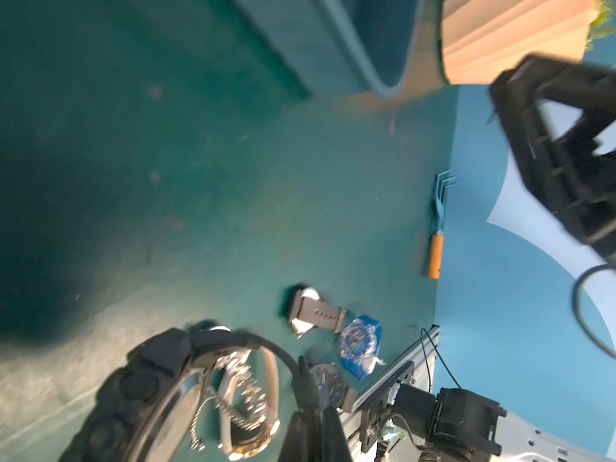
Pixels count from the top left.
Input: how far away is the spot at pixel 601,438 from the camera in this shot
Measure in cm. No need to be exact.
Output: 52 cm
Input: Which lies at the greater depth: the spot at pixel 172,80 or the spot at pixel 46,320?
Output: the spot at pixel 172,80
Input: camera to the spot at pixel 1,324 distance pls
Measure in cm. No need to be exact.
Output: 11 cm
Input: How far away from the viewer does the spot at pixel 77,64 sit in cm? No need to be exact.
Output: 12 cm
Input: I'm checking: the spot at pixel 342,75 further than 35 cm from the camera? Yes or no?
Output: no
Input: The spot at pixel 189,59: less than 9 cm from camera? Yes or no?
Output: no
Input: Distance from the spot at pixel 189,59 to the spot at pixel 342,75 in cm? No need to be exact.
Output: 9 cm
